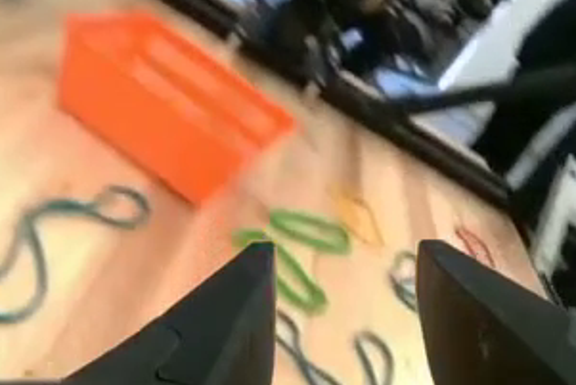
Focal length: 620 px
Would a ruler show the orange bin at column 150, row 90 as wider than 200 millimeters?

no

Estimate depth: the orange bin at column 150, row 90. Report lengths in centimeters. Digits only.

39

